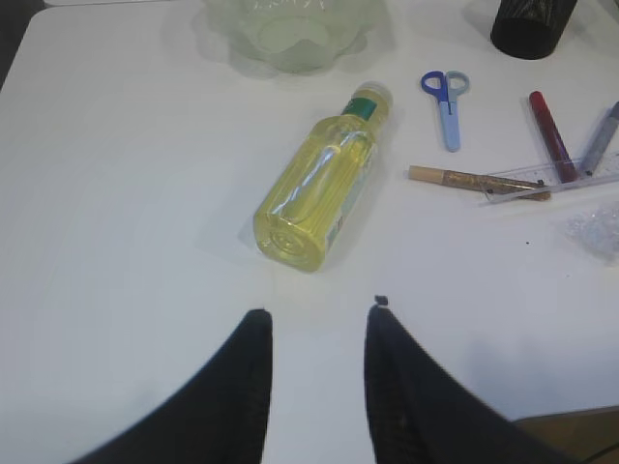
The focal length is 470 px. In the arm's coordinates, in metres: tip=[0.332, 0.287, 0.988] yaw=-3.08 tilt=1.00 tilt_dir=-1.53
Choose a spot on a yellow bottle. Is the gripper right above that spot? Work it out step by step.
Yellow bottle: at (319, 188)
Going straight down, the gripper lands: below the picture
Gap right in the picture ≈ 0.008 m
Gap up in the picture ≈ 0.197 m
Picture right, in the arm's axes = (cos(yaw), sin(yaw)) = (cos(-3.08), sin(-3.08)) = (-0.998, -0.062)
Picture up, in the arm's axes = (-sin(yaw), cos(yaw)) = (0.062, -0.998)
Move = gap right * picture right + gap up * picture up = 0.008 * (-0.998, -0.062) + 0.197 * (0.062, -0.998) = (0.004, -0.197) m
New position = tip + move = (0.332, 0.287) + (0.004, -0.197) = (0.336, 0.090) m
Length of the move = sqrt(0.004^2 + (-0.197)^2) = 0.197 m
Lined up (within 0.02 m)? 0.197 >= 0.02, so no
